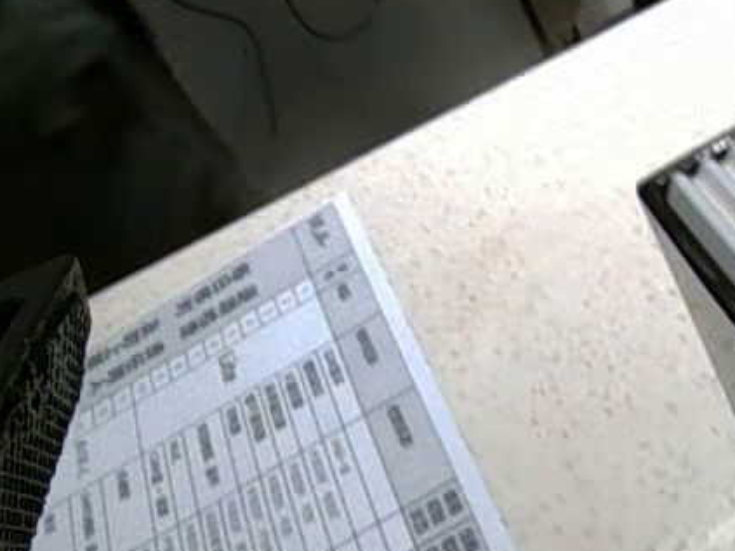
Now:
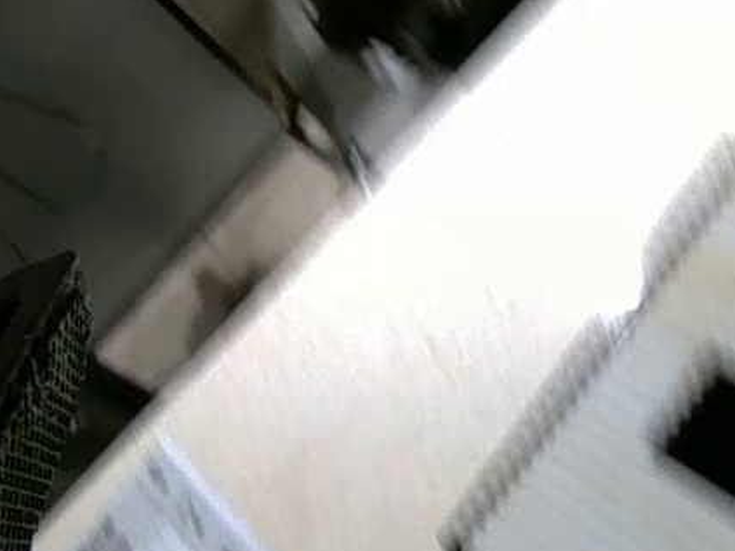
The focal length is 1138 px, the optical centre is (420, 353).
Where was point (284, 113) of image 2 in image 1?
hidden
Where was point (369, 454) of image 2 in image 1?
[583, 258]
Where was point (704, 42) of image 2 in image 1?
out of view
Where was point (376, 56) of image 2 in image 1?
hidden
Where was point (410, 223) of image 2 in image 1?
[728, 28]
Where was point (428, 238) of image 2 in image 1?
out of view
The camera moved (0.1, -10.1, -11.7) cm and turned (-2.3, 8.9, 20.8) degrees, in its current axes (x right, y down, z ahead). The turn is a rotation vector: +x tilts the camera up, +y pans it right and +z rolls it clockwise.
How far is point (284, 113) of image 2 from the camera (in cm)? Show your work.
In image 1: hidden, so can't triangulate
Estimated depth ≈ 185.0 cm
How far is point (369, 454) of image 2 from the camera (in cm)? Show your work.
In image 1: (583, 258)
Lens distortion: small
With the camera's turn undone = (583, 258) rotated by (2.3, -8.9, -20.8) degrees = (357, 194)
Disparity in y = 194 − 454 = -260 px
Pixels from centre = 194 − 353 = -159 px
Depth = (focal length × move down − pixels from centre × move ahead) ÷ disparity = (1138 × (-10.1) − (-159) × (-11.7)) ÷ (-260) = (-11493.8 − 1860.3) ÷ (-260) = -13354.1 ÷ (-260) = 51.4 cm
